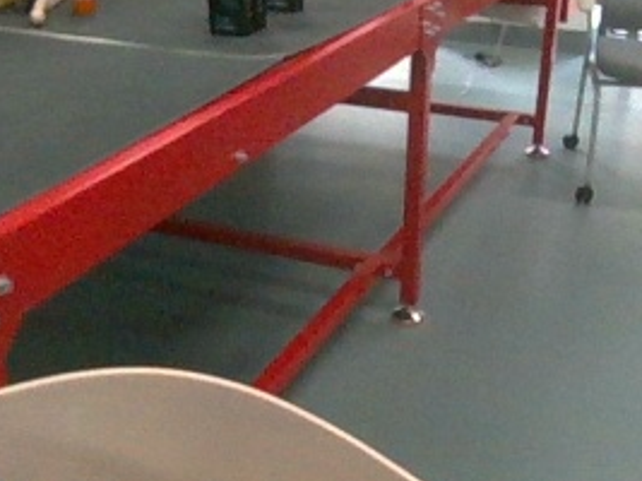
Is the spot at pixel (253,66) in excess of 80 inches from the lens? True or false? false
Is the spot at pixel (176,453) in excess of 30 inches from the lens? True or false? false
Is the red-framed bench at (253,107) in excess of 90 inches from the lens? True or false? false
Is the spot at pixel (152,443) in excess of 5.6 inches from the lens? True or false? true
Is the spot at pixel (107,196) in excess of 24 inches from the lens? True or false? true
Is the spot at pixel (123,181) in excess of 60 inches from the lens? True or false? false
